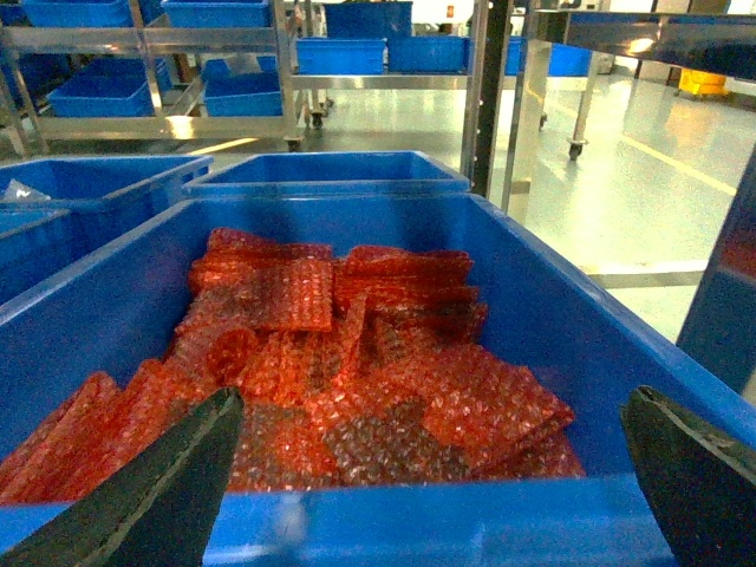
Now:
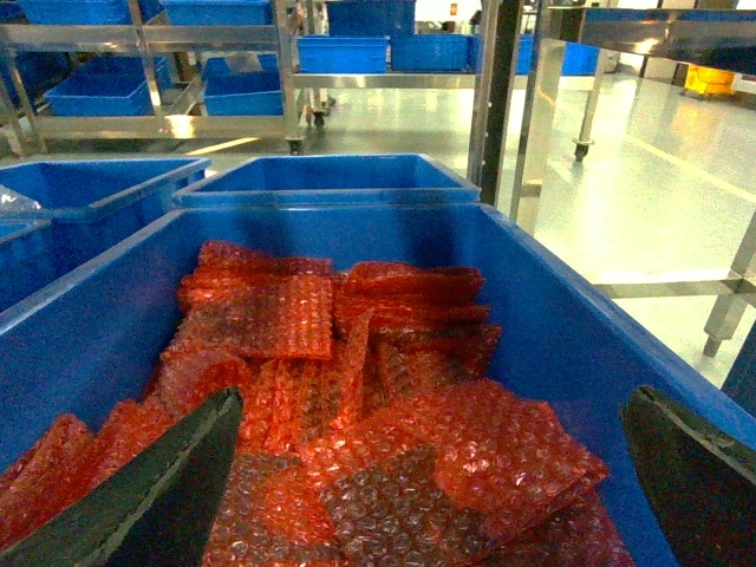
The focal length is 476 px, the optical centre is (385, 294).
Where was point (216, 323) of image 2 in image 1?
[226, 301]
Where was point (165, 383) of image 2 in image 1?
[180, 352]
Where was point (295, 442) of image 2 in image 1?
[300, 397]
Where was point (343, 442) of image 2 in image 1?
[342, 396]
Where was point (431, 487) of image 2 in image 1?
[420, 428]
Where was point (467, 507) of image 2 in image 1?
[450, 443]
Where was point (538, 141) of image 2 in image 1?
[526, 139]
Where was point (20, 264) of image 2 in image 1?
[42, 248]
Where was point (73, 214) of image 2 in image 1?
[89, 204]
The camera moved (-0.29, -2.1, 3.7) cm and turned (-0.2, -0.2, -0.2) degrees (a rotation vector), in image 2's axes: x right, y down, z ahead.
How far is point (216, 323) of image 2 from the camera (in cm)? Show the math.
Same point in image 1: (226, 301)
Lens distortion: small
Corrected for the turn = (226, 301) rotated by (0.2, 0.2, 0.2) degrees = (228, 299)
Parallax in y = 299 - 323 = -24 px
Pixels from centre = 299 - 294 = 5 px
Depth = (focal length × move down - pixels from centre × move ahead) / parallax = (476 × (-2.1) - 5 × 3.7) / (-24) = (-999.6 - 18.5) / (-24) = -1018.1 / (-24) = 42.4 cm
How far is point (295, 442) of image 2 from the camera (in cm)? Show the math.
Same point in image 1: (300, 397)
Lens distortion: small
Corrected for the turn = (300, 397) rotated by (0.2, 0.2, 0.2) degrees = (301, 395)
Parallax in y = 395 - 442 = -47 px
Pixels from centre = 395 - 294 = 101 px
Depth = (focal length × move down - pixels from centre × move ahead) / parallax = (476 × (-2.1) - 101 × 3.7) / (-47) = (-999.6 - 373.7) / (-47) = -1373.3 / (-47) = 29.2 cm
